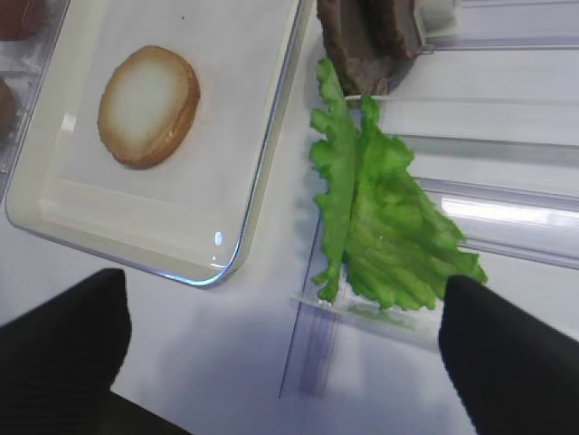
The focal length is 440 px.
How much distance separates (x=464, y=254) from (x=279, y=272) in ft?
0.464

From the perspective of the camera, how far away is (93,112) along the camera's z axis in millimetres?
397

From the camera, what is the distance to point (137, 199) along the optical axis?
35.3 centimetres

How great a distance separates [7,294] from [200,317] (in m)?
0.217

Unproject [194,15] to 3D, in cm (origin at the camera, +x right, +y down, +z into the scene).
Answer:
(-8.1, -15.5, 36.6)

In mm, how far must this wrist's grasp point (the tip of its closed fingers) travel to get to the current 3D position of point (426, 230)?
76

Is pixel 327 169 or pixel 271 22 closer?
pixel 327 169

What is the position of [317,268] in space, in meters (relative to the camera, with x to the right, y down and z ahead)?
(0.016, 0.040, 0.275)

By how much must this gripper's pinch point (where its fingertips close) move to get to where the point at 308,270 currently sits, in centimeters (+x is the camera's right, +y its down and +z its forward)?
(1.1, 1.7, 15.5)

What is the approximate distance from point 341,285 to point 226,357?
0.305ft

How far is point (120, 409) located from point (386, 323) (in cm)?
20.6

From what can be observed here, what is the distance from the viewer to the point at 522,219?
230 millimetres

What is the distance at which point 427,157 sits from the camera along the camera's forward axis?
0.849ft

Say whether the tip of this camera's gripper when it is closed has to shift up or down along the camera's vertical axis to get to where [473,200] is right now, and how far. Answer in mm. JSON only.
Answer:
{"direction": "up", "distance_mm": 27}

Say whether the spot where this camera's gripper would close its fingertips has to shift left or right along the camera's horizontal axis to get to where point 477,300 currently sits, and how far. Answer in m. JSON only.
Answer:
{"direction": "right", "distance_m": 0.043}

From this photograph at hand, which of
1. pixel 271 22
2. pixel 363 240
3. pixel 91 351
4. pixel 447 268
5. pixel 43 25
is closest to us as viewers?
pixel 91 351

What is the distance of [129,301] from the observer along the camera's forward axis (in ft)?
1.106

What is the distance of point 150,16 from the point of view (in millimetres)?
388

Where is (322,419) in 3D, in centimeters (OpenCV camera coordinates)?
(1.8, 12.4, 25.6)

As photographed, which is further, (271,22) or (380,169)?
(271,22)

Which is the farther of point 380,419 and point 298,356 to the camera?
point 298,356

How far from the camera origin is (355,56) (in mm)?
218

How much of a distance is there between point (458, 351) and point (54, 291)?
1.179ft

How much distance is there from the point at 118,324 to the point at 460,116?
21.6 cm

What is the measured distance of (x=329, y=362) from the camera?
260 millimetres

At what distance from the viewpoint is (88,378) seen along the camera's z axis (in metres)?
0.100

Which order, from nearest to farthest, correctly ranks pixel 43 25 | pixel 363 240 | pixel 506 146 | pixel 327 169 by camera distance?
pixel 327 169
pixel 363 240
pixel 506 146
pixel 43 25
